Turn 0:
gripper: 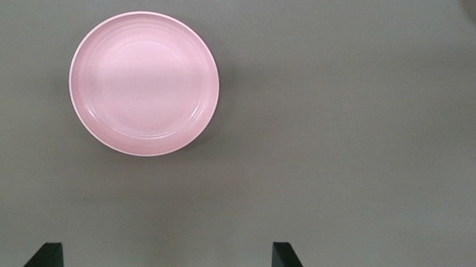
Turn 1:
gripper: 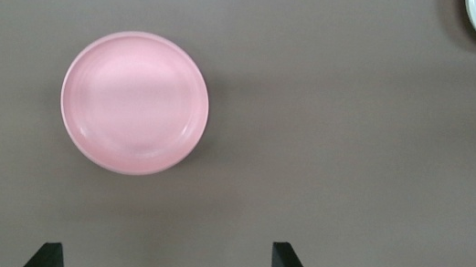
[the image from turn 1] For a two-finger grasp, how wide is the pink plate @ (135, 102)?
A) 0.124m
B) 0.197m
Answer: B) 0.197m
